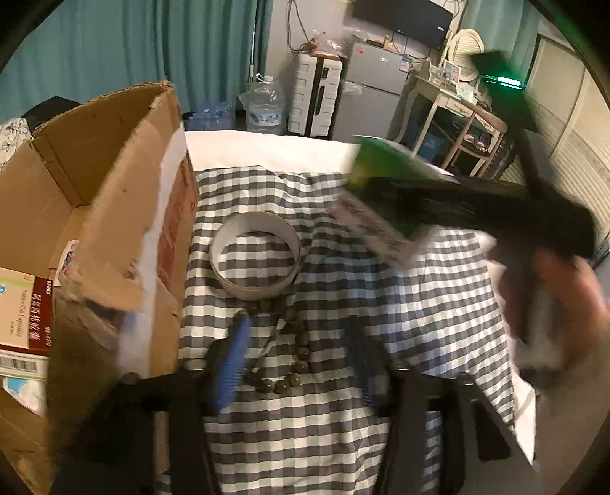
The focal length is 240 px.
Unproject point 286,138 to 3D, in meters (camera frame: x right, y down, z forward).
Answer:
(-0.014, -0.197, 0.343)

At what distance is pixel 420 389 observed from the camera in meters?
0.063

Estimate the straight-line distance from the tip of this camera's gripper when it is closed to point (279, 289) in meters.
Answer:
0.067

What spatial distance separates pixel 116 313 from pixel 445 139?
72.81 inches

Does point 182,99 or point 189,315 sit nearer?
point 189,315

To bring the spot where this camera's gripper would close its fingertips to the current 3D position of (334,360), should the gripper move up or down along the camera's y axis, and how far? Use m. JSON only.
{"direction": "down", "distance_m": 0.048}

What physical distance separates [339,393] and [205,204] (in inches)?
9.16

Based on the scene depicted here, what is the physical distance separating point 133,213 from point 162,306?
6.3cm

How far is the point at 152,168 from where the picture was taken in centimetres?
10.1

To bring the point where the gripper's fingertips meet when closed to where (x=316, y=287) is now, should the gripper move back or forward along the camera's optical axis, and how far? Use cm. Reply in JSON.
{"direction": "forward", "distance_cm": 8.1}

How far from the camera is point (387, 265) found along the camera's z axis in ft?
0.757

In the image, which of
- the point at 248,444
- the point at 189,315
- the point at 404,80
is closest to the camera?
the point at 248,444

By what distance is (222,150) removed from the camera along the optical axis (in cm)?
30.3

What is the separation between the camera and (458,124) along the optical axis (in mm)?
1054

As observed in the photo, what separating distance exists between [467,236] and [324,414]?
29.8 centimetres

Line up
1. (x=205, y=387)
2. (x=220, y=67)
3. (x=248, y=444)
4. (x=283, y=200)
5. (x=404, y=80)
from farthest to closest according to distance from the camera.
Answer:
(x=220, y=67) > (x=404, y=80) > (x=283, y=200) > (x=248, y=444) > (x=205, y=387)

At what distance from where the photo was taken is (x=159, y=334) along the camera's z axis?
11.5 cm

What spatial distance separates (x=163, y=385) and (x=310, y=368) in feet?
0.440

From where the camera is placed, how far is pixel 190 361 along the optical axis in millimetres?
164

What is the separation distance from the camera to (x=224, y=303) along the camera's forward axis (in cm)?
19.7

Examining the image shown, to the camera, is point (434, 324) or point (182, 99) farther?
point (182, 99)

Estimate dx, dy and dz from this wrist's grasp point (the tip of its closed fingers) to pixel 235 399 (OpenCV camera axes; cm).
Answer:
(-4.7, 7.3, 2.5)

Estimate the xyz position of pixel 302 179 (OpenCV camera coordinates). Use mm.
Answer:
(9, -100, 277)

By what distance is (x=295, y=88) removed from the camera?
1126 mm

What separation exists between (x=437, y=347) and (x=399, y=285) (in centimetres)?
7.7

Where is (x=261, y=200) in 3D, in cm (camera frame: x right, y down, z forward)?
(-3.6, -6.4, 24.1)

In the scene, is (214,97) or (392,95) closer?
(392,95)
